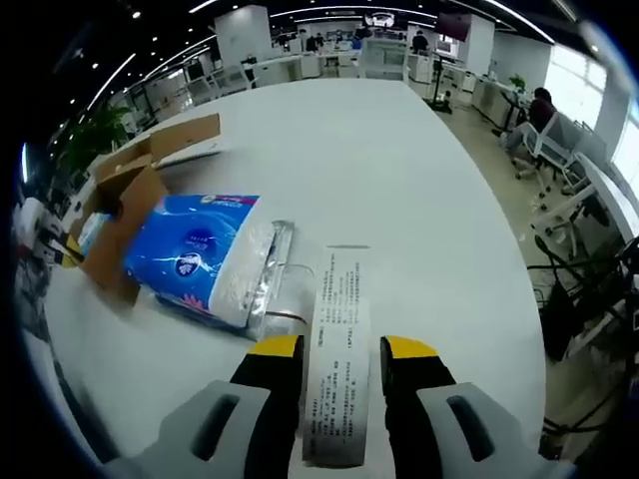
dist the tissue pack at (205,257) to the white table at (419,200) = 0.222 meters
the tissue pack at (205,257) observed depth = 0.122 meters
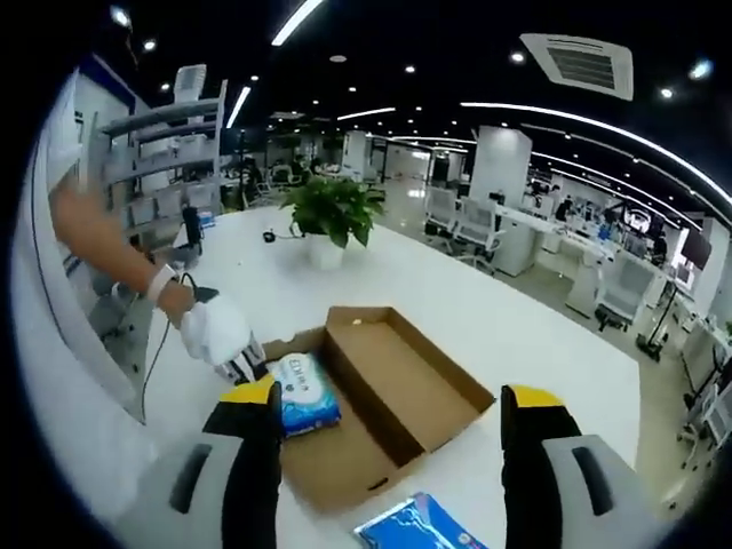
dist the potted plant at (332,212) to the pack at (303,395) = 0.572 meters
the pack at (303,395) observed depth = 0.328 meters
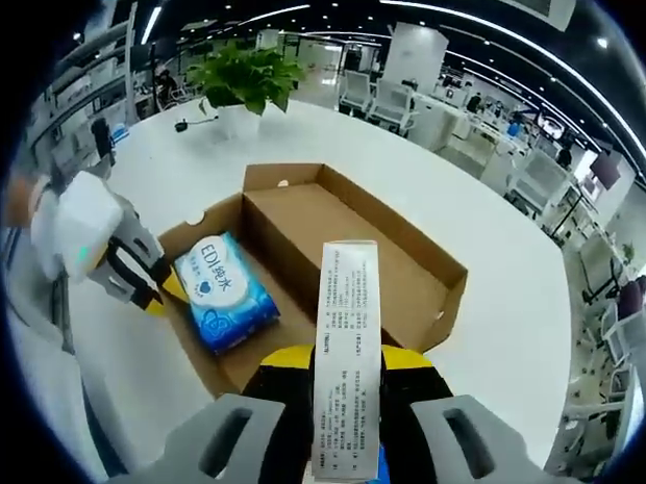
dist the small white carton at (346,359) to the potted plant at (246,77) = 0.667 meters
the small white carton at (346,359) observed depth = 0.081 meters
